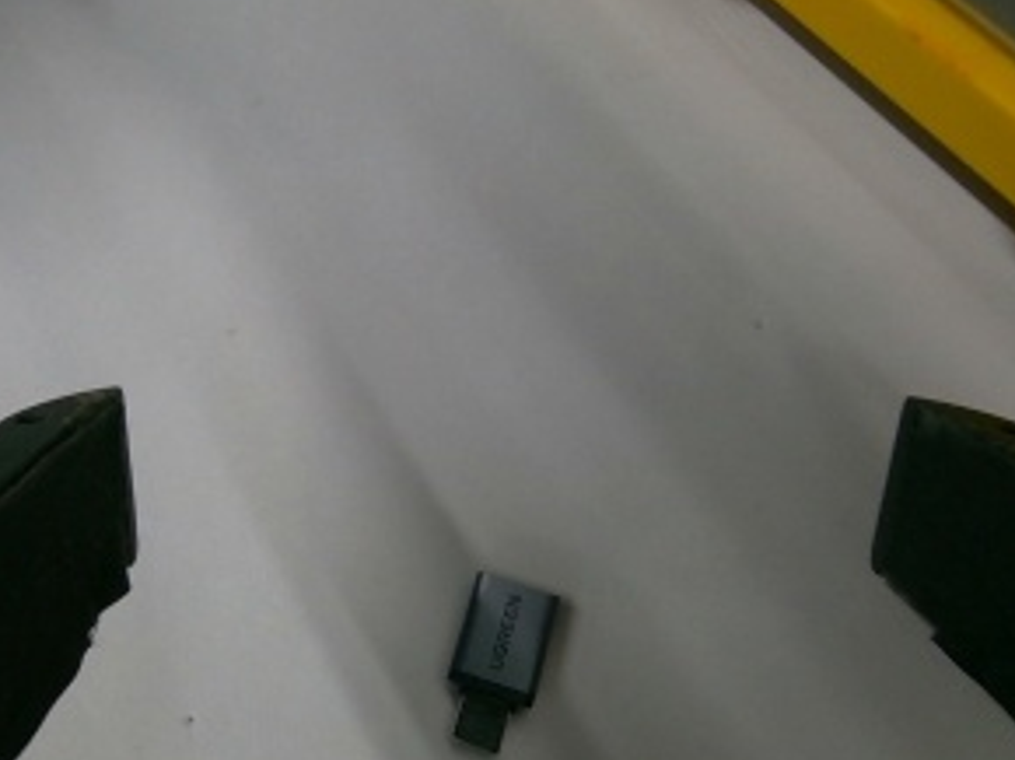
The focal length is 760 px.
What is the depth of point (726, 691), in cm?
12.5
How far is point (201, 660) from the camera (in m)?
0.136
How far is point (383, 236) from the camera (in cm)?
16.4
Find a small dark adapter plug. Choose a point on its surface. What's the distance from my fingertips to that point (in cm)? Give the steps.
Where the fingertips would meet: at (486, 401), depth ≈ 11.2 cm
Small dark adapter plug: at (512, 611), depth ≈ 12.6 cm
Forward = object depth - fingertip depth = 12.6 - 11.2 = 1.4 cm
Right of the fingertips ≈ 0.6 cm
Down from the fingertips ≈ 3.6 cm
Total distance = √(forward² + right² + down²) = √(1.4² + 0.6² + 3.6²) = 3.9 cm
